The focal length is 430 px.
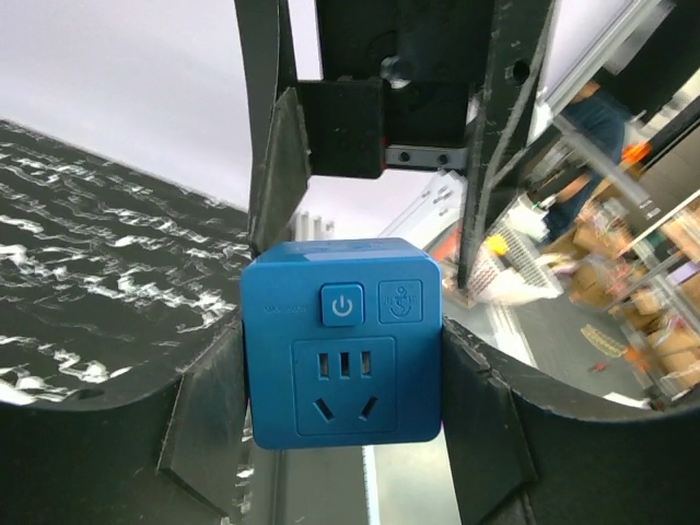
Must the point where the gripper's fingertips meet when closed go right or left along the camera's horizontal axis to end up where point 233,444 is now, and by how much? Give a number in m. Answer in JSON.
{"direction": "left", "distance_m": 0.030}

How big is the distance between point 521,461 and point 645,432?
33mm

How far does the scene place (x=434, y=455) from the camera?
659mm

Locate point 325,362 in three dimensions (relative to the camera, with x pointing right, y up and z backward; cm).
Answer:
(-0.8, -2.9, -12.7)

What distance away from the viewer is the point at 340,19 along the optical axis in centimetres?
19.3

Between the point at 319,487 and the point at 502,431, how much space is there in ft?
1.70

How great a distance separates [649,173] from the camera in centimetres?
375.6

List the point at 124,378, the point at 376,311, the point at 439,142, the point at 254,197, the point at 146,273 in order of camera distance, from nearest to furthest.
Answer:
1. the point at 124,378
2. the point at 376,311
3. the point at 254,197
4. the point at 439,142
5. the point at 146,273

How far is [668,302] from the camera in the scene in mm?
3462

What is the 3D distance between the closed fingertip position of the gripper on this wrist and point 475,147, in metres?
0.08

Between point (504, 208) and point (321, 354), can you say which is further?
point (504, 208)

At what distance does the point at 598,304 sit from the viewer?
3.49 meters

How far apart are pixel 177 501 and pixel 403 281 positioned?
0.253 ft

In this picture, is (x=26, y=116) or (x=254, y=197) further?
(x=26, y=116)

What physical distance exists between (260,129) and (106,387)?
0.420 feet

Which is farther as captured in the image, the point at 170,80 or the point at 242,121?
the point at 242,121

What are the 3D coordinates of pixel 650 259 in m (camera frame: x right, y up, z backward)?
(2.571, 0.059, -3.632)

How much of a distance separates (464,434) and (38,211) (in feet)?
2.27

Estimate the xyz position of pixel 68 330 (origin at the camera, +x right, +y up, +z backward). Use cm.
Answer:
(-34.1, -7.8, -50.9)

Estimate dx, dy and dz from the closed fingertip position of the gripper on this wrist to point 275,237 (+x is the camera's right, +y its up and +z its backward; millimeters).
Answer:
(-32, 32, -40)

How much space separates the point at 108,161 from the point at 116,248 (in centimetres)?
20.6

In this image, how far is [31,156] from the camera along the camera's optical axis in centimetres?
65.6

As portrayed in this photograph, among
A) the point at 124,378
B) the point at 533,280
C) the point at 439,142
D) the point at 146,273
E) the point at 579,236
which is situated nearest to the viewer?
the point at 124,378

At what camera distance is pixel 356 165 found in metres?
0.23

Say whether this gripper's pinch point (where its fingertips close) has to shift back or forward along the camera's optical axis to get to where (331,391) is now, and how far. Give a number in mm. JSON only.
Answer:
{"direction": "back", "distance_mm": 22}

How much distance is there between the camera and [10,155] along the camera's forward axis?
25.13 inches

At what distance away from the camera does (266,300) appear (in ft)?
0.41
